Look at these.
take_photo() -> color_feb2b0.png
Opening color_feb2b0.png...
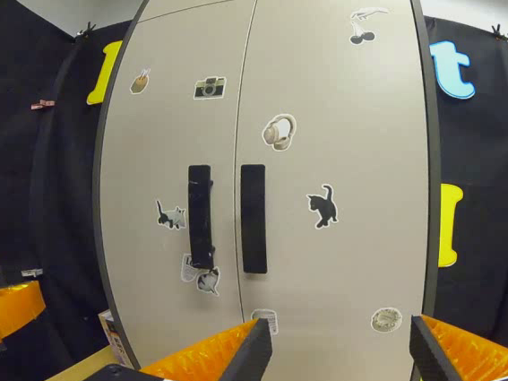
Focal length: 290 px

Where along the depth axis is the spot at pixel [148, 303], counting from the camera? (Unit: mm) around 431 millimeters
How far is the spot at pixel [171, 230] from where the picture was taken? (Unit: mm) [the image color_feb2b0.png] around 407 millimeters
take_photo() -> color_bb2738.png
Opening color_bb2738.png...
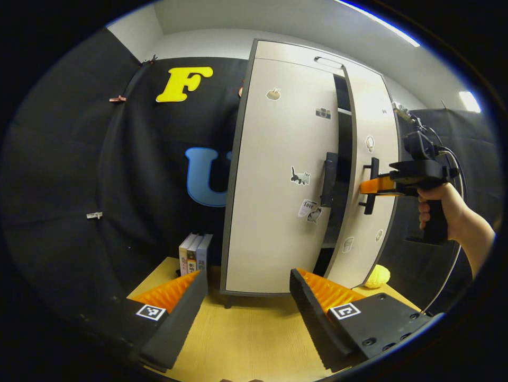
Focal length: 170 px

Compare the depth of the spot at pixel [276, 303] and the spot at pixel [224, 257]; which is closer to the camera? the spot at pixel [224, 257]
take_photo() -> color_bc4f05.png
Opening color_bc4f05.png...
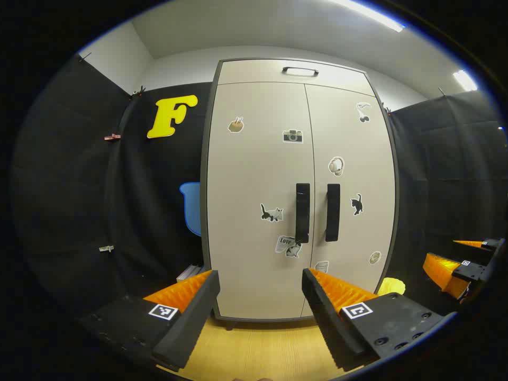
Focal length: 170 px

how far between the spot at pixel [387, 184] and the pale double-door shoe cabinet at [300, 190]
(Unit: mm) around 267 millimeters
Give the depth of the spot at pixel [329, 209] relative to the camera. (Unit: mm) around 332 millimeters
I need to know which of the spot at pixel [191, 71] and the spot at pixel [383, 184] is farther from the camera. the spot at pixel [191, 71]
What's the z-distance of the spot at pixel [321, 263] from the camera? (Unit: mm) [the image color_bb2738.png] around 434 millimeters
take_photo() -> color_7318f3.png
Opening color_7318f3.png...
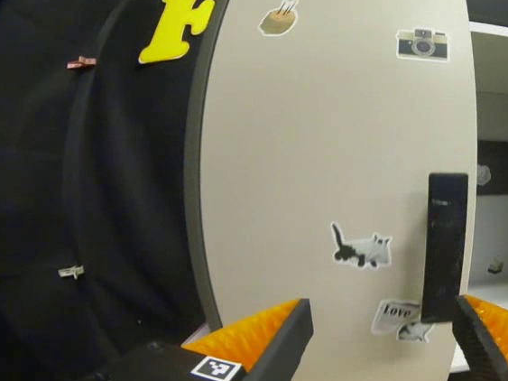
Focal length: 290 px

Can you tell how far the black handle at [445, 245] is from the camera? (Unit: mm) around 171 millimeters
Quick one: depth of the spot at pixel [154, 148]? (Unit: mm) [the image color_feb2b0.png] around 417 millimeters
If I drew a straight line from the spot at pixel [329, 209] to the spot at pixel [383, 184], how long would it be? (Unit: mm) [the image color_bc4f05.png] around 198 millimeters
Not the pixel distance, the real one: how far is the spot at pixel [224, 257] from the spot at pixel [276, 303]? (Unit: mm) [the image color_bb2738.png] around 337 millimeters
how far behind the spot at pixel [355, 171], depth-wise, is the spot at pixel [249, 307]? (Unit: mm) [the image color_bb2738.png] around 188 millimeters
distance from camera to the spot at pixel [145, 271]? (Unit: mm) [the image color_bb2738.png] around 793 millimeters
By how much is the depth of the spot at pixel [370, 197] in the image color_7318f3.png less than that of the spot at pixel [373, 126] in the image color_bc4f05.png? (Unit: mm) 141 millimeters
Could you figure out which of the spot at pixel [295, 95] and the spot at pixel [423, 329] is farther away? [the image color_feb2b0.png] the spot at pixel [295, 95]
